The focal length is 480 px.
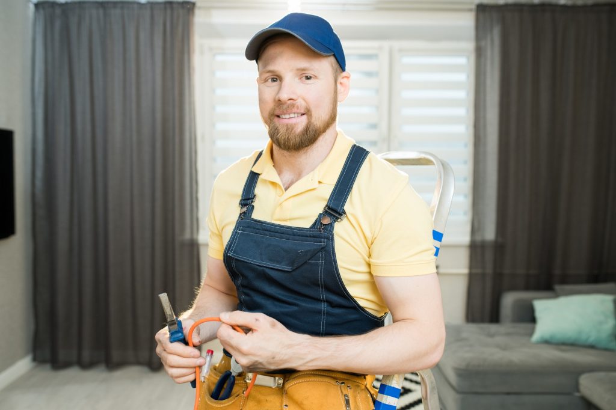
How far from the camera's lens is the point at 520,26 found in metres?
3.46

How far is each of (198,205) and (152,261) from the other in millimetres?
515

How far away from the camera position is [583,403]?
2.50 m

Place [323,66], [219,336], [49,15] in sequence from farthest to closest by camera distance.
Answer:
1. [49,15]
2. [323,66]
3. [219,336]

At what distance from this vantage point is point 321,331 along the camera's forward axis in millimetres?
1087

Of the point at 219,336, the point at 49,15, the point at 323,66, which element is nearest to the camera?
the point at 219,336

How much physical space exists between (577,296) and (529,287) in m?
0.51

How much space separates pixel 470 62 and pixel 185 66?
2.16 metres

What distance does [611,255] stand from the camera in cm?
360

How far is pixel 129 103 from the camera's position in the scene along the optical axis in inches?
131

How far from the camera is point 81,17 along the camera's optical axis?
328cm

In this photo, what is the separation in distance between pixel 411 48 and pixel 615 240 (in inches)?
83.5

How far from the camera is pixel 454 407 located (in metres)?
2.56

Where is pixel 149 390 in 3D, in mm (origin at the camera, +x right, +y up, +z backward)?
(-1011, -1184, -3037)

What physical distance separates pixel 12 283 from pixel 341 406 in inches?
118

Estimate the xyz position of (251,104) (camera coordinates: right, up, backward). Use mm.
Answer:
(-437, 777, -3695)

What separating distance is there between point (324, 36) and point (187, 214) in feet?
8.21

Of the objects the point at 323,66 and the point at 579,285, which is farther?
the point at 579,285

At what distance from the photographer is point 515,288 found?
3.57 m

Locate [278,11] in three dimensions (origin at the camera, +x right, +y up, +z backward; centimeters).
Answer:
(-21, 140, -345)

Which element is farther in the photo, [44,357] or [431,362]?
[44,357]

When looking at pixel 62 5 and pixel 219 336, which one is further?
pixel 62 5

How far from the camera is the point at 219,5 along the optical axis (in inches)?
134
